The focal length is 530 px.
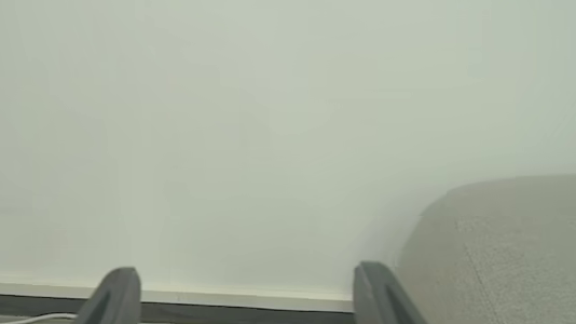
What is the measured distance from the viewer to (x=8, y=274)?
0.836 metres

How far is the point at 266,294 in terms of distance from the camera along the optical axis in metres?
0.826

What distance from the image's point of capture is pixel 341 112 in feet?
2.270

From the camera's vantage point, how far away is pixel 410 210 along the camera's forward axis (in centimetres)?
75.0

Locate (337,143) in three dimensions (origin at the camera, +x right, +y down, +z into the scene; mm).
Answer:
(61, -23, 710)

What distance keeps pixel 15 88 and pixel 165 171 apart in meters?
0.225

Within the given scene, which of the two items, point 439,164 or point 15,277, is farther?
point 15,277

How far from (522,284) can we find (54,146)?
0.613 meters

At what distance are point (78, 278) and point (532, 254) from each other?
682mm

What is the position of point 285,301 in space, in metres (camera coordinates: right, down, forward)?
(-0.005, 0.219, 0.820)

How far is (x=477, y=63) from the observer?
657 millimetres

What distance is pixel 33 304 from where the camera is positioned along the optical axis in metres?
0.848

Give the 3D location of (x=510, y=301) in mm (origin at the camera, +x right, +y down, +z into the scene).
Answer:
(156, 99, 381)

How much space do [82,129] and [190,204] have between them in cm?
18.1

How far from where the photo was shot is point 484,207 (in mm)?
503

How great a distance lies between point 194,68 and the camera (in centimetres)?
67.4

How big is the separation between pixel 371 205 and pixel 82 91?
417 mm

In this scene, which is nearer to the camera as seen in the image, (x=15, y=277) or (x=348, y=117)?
(x=348, y=117)

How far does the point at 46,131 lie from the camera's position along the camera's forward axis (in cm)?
72.0

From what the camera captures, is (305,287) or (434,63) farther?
(305,287)

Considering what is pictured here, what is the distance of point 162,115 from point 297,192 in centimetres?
21.1
